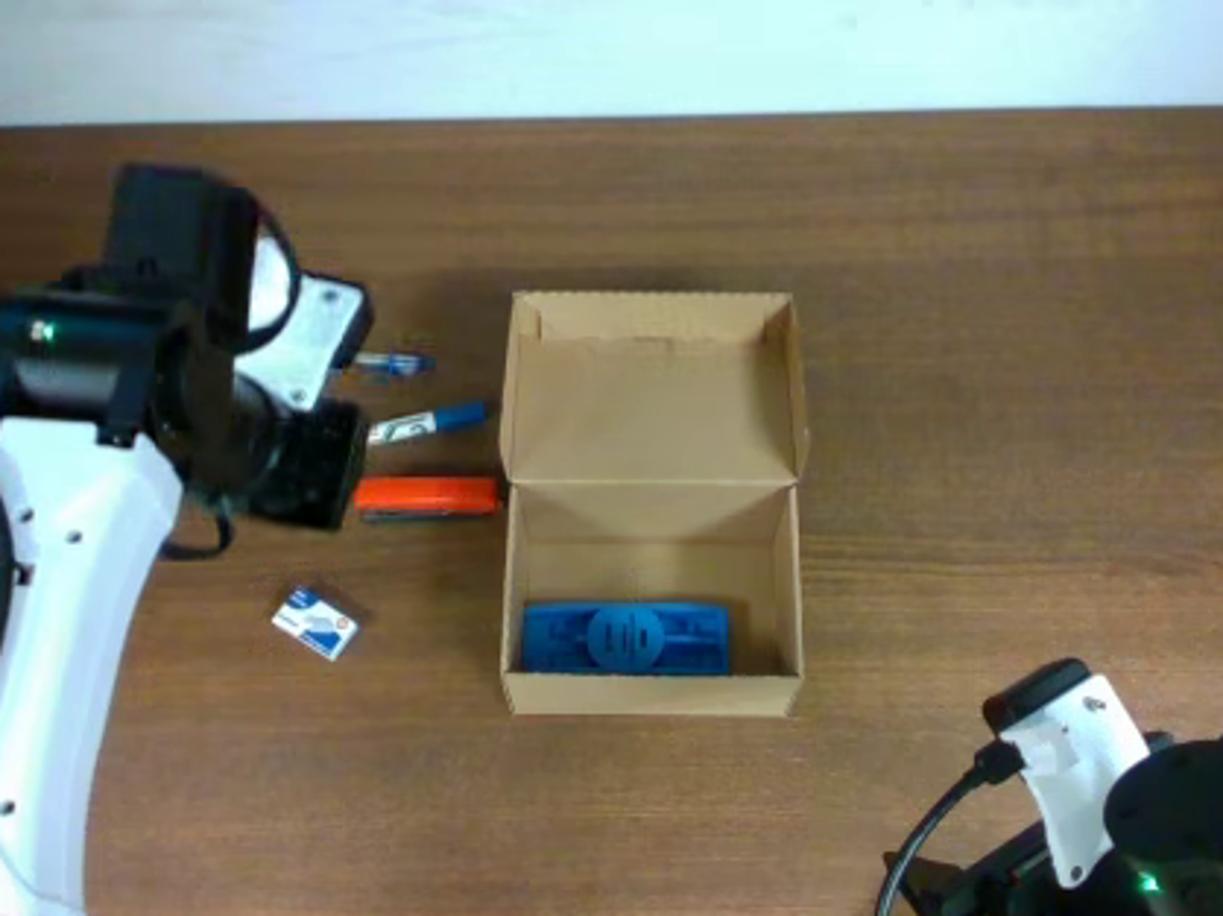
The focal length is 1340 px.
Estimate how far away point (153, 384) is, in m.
0.480
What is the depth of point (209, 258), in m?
0.572
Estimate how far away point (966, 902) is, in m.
0.550
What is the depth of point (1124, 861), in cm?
44.8
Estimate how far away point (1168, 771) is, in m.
0.461
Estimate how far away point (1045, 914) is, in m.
0.541
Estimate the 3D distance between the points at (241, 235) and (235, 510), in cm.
14.4
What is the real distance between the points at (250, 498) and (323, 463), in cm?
3.9
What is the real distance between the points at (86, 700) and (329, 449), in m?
0.228
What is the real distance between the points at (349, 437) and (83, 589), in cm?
22.0
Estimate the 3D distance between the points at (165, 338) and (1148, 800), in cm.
38.4
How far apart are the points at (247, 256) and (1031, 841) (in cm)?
42.1
